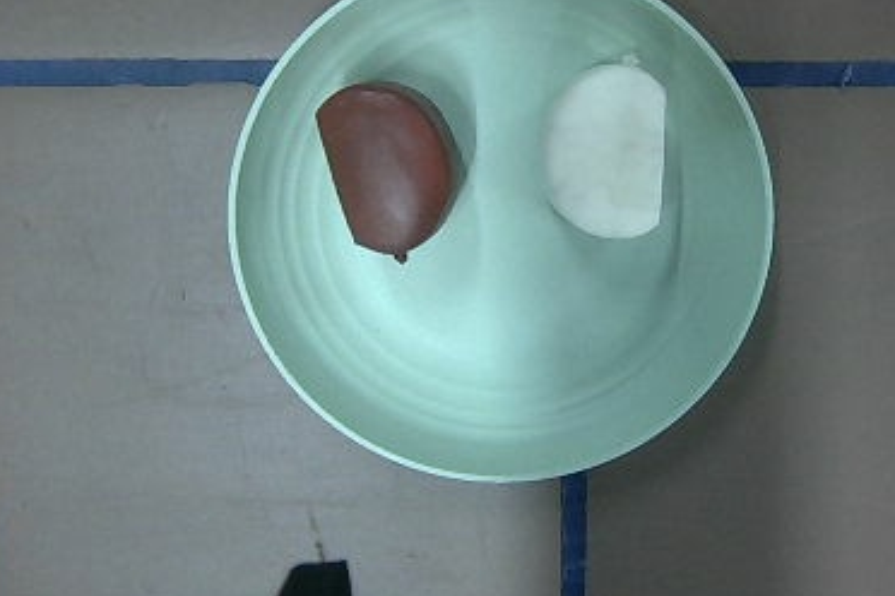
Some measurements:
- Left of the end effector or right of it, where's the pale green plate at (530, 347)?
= left
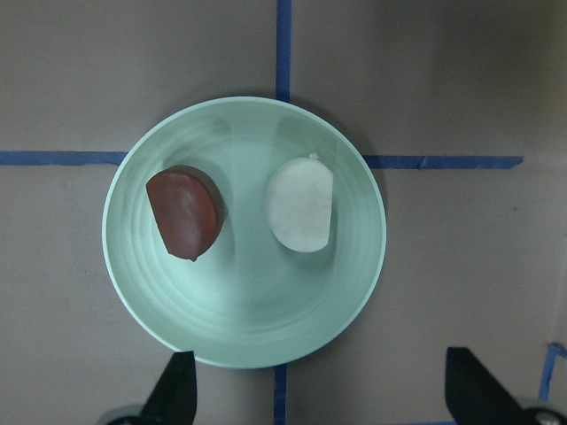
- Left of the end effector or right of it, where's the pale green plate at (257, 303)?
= left
